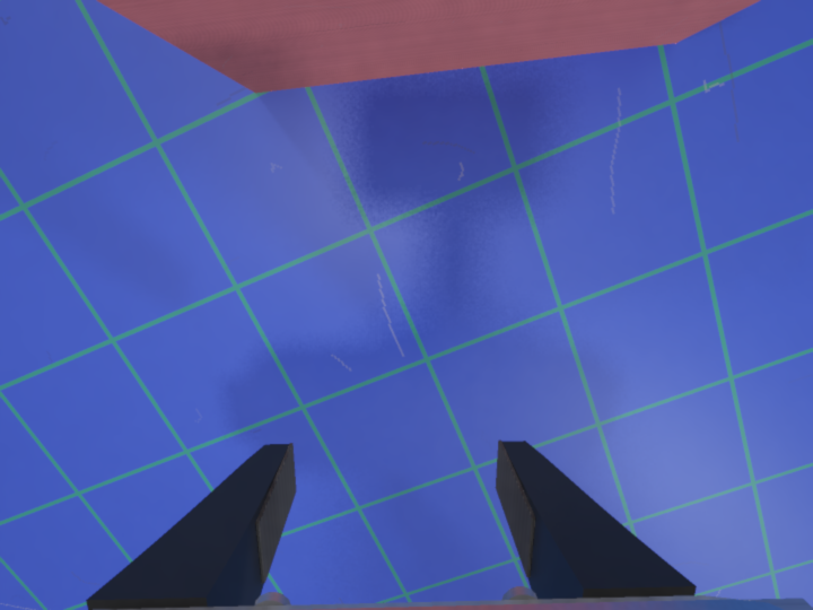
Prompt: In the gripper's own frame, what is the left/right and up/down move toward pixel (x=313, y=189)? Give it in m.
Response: 0.03 metres to the left and 0.07 metres up

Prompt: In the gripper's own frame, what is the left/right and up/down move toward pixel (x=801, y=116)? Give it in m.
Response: 0.13 metres to the right and 0.10 metres up

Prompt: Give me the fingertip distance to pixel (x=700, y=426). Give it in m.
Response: ~0.12 metres

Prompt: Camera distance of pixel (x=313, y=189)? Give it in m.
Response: ~0.13 metres

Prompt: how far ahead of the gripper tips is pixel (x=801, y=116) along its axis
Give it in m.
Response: ~0.04 metres

